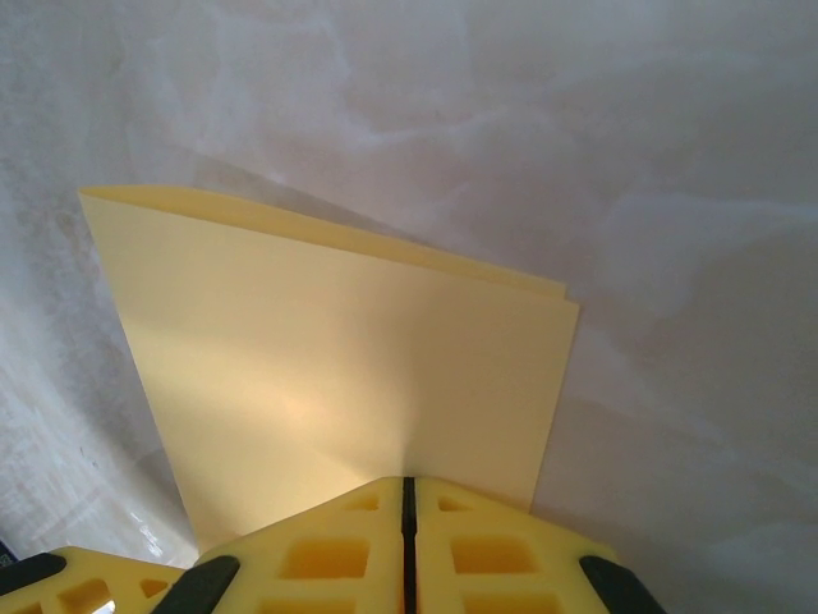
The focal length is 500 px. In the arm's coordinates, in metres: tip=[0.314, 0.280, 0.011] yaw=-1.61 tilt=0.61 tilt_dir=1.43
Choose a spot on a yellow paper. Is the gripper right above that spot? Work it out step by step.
Yellow paper: pixel (311, 370)
Going straight down, the gripper lands at: (415, 499)
Error right in the picture ~ -0.017 m
Error up in the picture ~ 0.025 m
Picture right, in the arm's axes = (cos(yaw), sin(yaw)) = (cos(-1.61), sin(-1.61)) = (-0.039, -0.999)
Picture up, in the arm's axes = (-sin(yaw), cos(yaw)) = (0.999, -0.039)
Move = error right * picture right + error up * picture up = -0.017 * (-0.039, -0.999) + 0.025 * (0.999, -0.039) = (0.026, 0.016) m
Goal = tip + move = (0.314, 0.280) + (0.026, 0.016) = (0.340, 0.296) m
Length of the move = sqrt(0.026**2 + 0.016**2) = 0.031 m
Lined up (within 0.02 m)? 0.031 >= 0.02, so no
